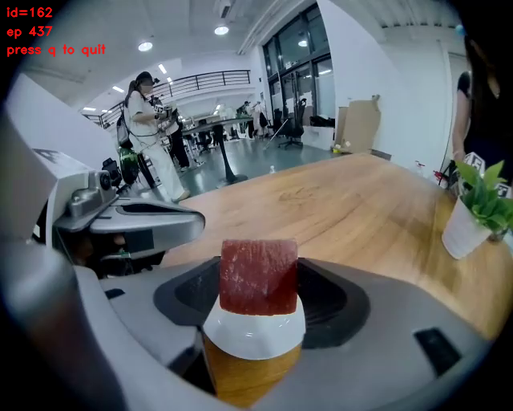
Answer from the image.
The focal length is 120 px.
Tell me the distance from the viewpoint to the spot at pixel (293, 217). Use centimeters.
Depth: 24.6 cm.
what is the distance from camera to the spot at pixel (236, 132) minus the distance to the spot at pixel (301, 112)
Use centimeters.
219.3 cm behind.
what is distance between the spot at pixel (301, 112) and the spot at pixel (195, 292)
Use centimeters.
It's about 326.2 cm.
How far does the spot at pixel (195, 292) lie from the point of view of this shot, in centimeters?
Somewhere near 5.6 cm.
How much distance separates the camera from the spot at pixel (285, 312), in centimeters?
Around 7.0 cm.
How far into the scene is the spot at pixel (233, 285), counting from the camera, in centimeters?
The depth is 7.9 cm.
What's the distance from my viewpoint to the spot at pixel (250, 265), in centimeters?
Roughly 8.4 cm.
